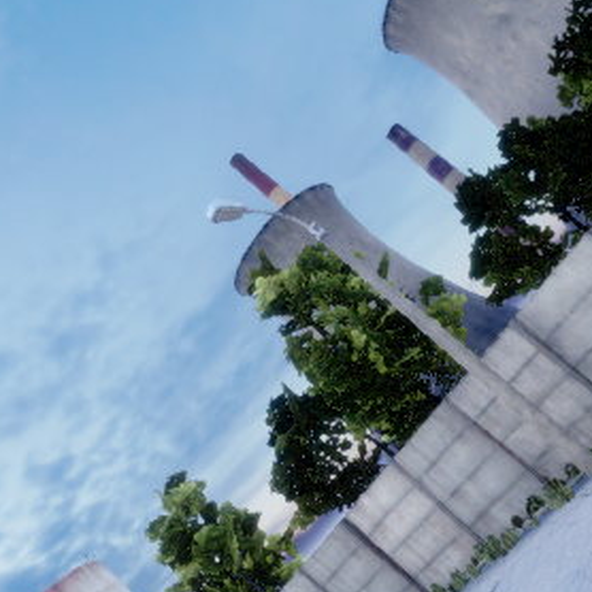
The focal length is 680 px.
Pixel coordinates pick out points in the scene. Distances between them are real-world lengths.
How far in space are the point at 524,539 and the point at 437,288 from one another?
8.87m

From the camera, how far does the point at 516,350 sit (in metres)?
15.9

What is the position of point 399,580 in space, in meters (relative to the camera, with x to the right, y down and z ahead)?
(3.26, 8.70, 20.16)

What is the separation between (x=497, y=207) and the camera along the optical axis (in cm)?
1843

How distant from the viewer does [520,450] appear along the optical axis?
1669 cm

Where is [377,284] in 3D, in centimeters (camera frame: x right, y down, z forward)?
(209, -26, 1627)

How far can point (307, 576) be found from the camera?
72.2ft

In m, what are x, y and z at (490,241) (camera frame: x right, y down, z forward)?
(5.48, -1.48, 18.26)

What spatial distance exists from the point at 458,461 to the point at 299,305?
666cm

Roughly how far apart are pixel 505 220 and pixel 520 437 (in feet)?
20.1

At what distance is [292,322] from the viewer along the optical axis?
21.9 m

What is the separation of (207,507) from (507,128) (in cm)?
1955

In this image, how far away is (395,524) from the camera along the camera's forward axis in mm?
19710

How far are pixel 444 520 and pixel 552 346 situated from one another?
251 inches

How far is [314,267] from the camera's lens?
70.9 ft

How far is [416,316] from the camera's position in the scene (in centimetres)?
1591

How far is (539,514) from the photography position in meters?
16.1
